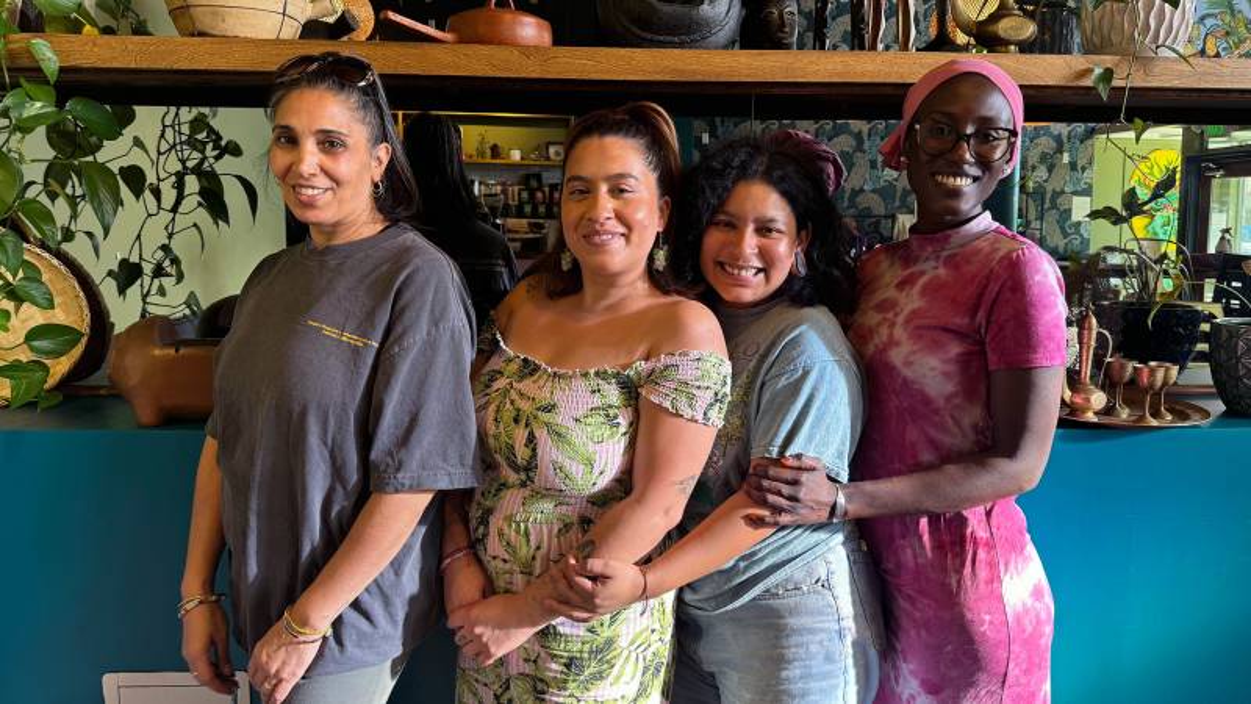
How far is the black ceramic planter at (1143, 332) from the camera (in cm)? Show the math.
Endpoints: (1096, 316), (1200, 333)
Real span: about 21.3 cm
Apparent span = sqrt((1200 - 1096)^2 + (333 - 316)^2) = 105 px
Focal length: about 900 px
Depth = focal length * real span / apparent span = 900 * 21.3 / 105 = 182.6 cm
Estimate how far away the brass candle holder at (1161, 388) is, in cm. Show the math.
Endpoints: (1167, 362), (1160, 421)
Real span: about 10.9 cm
Apparent span = sqrt((1167 - 1160)^2 + (421 - 362)^2) = 59 px
Depth = focal length * real span / apparent span = 900 * 10.9 / 59 = 166.3 cm
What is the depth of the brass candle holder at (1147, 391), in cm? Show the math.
Endpoints: (1148, 362), (1148, 425)
Real span: about 11.6 cm
Apparent span = 425 - 362 = 63 px
Depth = focal length * real span / apparent span = 900 * 11.6 / 63 = 165.7 cm
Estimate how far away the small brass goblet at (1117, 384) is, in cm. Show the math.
Endpoints: (1121, 357), (1115, 418)
Real span: about 11.5 cm
Apparent span = sqrt((1121 - 1115)^2 + (418 - 357)^2) = 61 px
Depth = focal length * real span / apparent span = 900 * 11.5 / 61 = 169.7 cm
